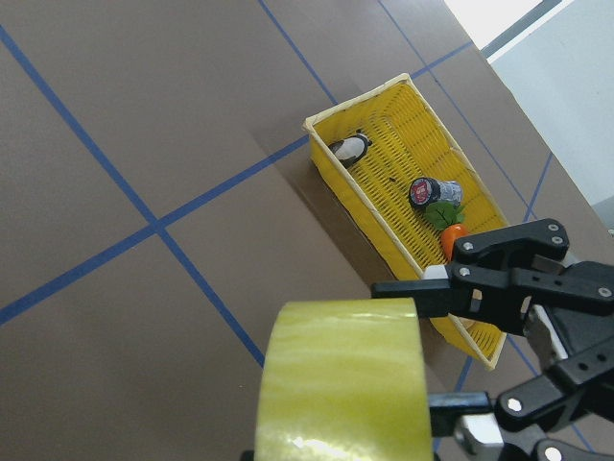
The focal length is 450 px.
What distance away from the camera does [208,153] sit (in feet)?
1.657

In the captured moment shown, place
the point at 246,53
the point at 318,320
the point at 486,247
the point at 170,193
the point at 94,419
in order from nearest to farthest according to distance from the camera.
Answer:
the point at 318,320 → the point at 486,247 → the point at 94,419 → the point at 170,193 → the point at 246,53

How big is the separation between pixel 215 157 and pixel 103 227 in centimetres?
15.7

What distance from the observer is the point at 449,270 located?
0.818 feet

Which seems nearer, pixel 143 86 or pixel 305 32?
pixel 143 86

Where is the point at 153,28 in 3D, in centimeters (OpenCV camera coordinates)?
(-18.3, -24.4, 53.2)

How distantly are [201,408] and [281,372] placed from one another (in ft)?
0.929

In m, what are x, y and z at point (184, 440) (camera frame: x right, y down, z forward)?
(-0.100, 0.171, 0.365)

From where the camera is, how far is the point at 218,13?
617mm

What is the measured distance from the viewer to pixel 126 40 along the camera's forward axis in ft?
1.638

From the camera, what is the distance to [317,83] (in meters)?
0.696

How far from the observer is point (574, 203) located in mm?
1185

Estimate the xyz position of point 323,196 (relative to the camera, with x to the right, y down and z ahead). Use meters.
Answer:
(0.022, -0.048, 0.593)

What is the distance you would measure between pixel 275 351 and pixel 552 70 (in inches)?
76.08

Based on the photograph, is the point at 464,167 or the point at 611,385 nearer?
the point at 611,385

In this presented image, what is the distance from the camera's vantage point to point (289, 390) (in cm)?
13.3

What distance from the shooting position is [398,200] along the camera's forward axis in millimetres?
667

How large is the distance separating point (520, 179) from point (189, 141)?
814 mm

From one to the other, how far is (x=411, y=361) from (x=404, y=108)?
63.4 cm

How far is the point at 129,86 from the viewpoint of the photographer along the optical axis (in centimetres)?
47.6

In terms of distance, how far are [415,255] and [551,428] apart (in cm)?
45.0

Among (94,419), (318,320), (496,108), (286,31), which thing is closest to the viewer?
(318,320)

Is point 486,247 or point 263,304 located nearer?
point 486,247
